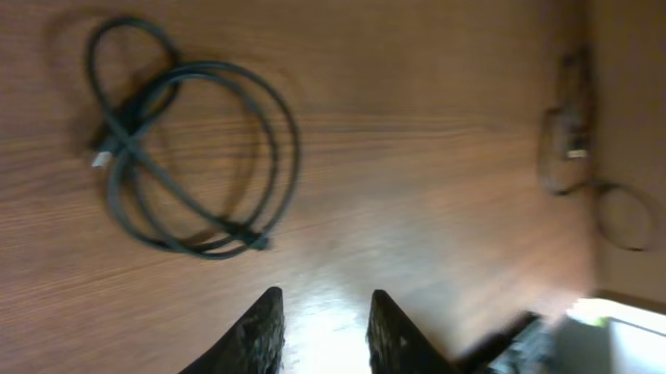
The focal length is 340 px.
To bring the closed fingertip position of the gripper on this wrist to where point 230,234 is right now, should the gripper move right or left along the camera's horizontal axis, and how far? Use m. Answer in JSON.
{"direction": "left", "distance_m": 0.085}

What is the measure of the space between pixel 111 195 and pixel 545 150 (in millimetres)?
662

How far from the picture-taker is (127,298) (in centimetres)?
24.1

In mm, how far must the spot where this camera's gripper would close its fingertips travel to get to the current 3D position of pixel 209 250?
204

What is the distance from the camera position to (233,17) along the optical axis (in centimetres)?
28.3

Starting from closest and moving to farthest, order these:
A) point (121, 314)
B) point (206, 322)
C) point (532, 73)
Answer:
point (121, 314)
point (206, 322)
point (532, 73)

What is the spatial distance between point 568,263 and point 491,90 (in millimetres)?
412

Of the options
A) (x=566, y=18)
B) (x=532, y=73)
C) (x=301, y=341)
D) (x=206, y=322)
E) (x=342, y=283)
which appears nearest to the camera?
(x=206, y=322)

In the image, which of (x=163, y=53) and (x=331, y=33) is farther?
(x=331, y=33)

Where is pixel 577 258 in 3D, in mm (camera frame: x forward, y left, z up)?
(692, -504, -146)

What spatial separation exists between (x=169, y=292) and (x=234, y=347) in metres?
0.23

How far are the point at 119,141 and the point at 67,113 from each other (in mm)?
37

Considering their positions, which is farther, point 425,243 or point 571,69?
point 571,69

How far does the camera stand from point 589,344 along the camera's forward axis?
2297 mm

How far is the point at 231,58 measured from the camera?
0.28 m

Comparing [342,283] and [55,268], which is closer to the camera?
[55,268]

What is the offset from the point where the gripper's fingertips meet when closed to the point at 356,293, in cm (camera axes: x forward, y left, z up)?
(26.5, -2.5, -7.9)

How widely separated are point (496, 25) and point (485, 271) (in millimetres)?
376

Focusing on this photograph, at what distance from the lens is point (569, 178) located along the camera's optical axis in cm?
66.9

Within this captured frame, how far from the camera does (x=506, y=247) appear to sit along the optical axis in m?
0.53

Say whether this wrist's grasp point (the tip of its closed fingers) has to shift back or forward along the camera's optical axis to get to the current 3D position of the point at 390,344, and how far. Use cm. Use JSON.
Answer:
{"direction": "back", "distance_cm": 2.4}

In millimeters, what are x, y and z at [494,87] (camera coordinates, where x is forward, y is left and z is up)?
(511, -245, 152)

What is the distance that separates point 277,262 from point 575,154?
0.67 metres

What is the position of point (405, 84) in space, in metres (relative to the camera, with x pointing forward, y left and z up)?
(0.400, -0.085, 0.122)

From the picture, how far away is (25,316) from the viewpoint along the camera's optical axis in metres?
0.21

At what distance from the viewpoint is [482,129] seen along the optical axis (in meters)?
0.49

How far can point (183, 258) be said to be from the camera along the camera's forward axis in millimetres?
262
